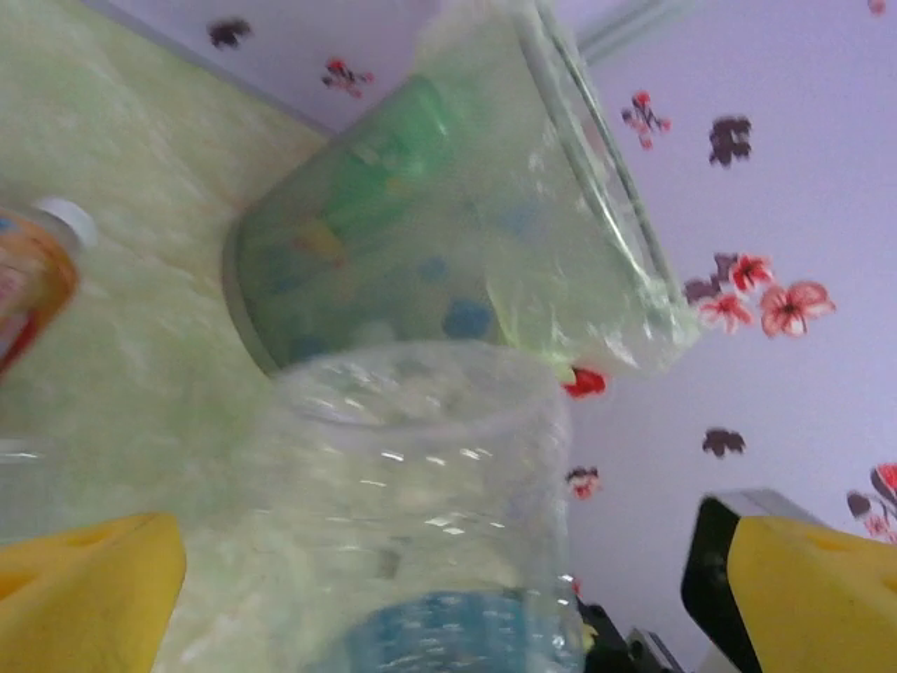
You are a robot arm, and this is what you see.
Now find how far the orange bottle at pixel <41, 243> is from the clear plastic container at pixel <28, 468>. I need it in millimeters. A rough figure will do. 111 mm
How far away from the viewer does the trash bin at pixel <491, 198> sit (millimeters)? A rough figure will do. 305 mm
